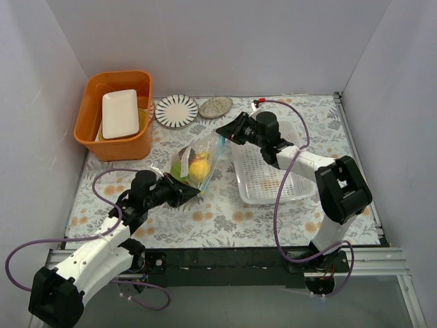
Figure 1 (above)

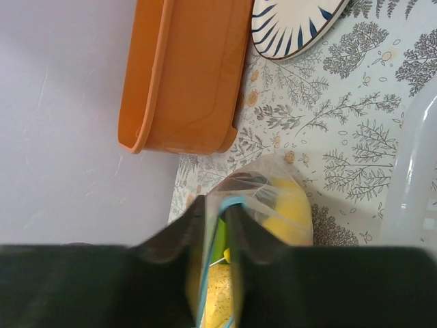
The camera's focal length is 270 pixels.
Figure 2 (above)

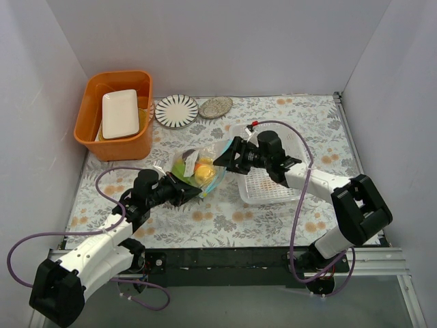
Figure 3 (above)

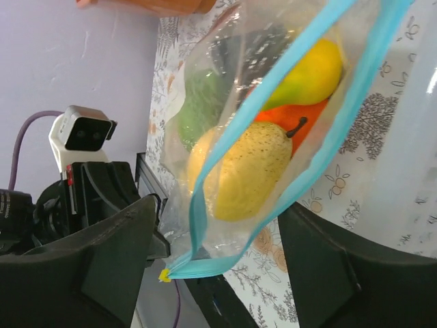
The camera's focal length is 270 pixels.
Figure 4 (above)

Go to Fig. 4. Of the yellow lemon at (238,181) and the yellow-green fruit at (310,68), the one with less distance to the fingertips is the yellow lemon.
